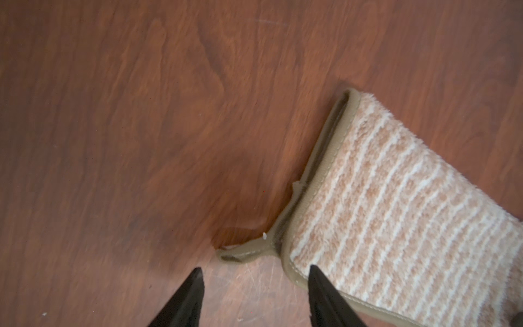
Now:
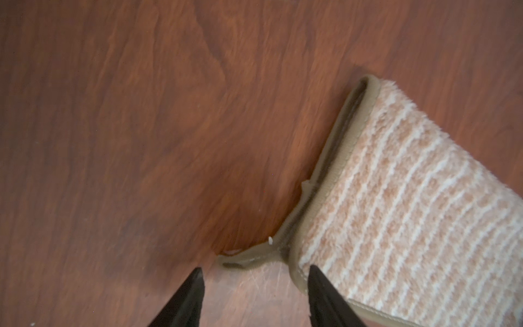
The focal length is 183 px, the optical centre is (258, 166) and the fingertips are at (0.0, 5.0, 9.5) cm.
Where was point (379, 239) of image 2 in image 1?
[363, 234]
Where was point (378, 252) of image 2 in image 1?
[363, 247]
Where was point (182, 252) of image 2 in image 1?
[184, 246]
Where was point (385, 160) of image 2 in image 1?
[367, 163]
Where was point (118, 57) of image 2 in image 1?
[129, 72]
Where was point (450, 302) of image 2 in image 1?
[430, 293]
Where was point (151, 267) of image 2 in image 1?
[155, 260]
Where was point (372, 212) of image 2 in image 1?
[356, 210]
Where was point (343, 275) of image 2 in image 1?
[330, 267]
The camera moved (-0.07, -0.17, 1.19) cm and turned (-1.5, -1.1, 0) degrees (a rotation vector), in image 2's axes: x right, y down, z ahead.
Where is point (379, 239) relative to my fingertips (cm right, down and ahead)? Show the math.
Match in image 1: (363, 234)
Lens distortion: small
Corrected for the turn = (363, 234) rotated by (1.5, 1.1, 0) degrees = (367, 229)
Disparity in x = 367 - 379 = -12 px
Pixels from centre = 367 - 258 = 109 px
Depth = (focal length × move right - pixels from centre × move ahead) / disparity = (183 × (-0.07) - 109 × 1.19) / (-12) = (-12.81 - 129.71) / (-12) = -142.52 / (-12) = 11.9 cm
Right of the camera ≈ 7.9 cm
Down from the camera ≈ 4.5 cm
From the fingertips = (right, down, depth) - fingertips = (7.9, 4.5, 11.9) - (0.0, 5.0, 9.5) = (7.9, -0.5, 2.4) cm
If I closed now, would that point be between the fingertips? no
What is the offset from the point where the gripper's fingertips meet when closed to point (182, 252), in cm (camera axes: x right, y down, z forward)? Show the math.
Match in image 1: (184, 246)
Lens distortion: small
Corrected for the turn = (184, 246) rotated by (1.5, 1.1, 0) degrees = (189, 240)
Disparity in y = 240 - 252 = -12 px
Pixels from centre = 240 - 166 = 74 px
Depth = (focal length × move down - pixels from centre × move ahead) / disparity = (183 × (-0.17) - 74 × 1.19) / (-12) = (-31.11 - 88.06) / (-12) = -119.17 / (-12) = 9.9 cm
Right of the camera ≈ -4.1 cm
Down from the camera ≈ 4.4 cm
From the fingertips = (right, down, depth) - fingertips = (-4.1, 4.4, 9.9) - (0.0, 5.0, 9.5) = (-4.1, -0.6, 0.4) cm
If I closed now, would that point be between the fingertips? maybe
